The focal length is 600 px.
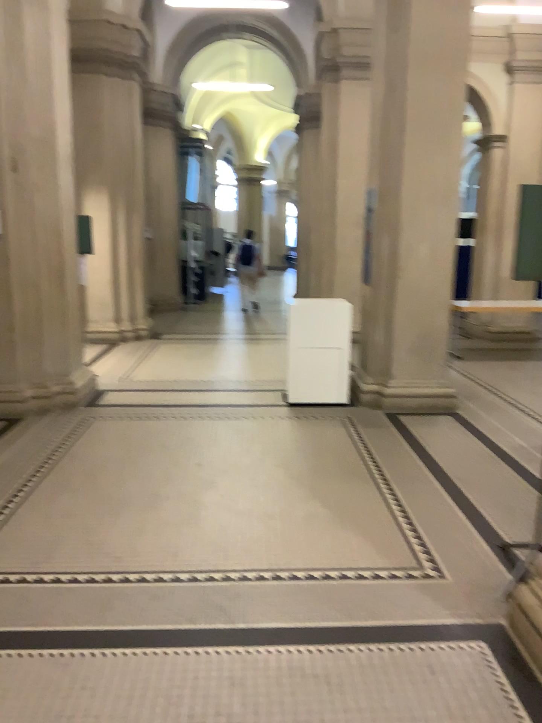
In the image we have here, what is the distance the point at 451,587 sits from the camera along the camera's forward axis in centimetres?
275

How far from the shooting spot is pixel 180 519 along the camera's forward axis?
11.1 feet

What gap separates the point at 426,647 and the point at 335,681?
415 millimetres

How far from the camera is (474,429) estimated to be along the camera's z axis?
4953 millimetres

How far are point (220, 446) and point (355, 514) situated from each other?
143 cm

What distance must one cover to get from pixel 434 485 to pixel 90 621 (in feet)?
7.54

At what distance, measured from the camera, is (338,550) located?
10.0ft

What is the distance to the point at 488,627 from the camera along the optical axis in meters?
2.45

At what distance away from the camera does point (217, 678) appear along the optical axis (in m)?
2.17

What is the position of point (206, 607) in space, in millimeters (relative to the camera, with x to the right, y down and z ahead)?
(-274, 1090, 2584)

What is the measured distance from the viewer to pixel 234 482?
3.89m

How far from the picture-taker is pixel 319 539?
10.4 ft

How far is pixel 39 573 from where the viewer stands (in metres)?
2.81

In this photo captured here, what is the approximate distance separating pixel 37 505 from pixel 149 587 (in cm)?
119

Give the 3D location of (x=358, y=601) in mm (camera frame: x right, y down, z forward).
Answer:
(390, 1089, 2641)

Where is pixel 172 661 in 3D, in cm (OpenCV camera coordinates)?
(-37, 116, 226)
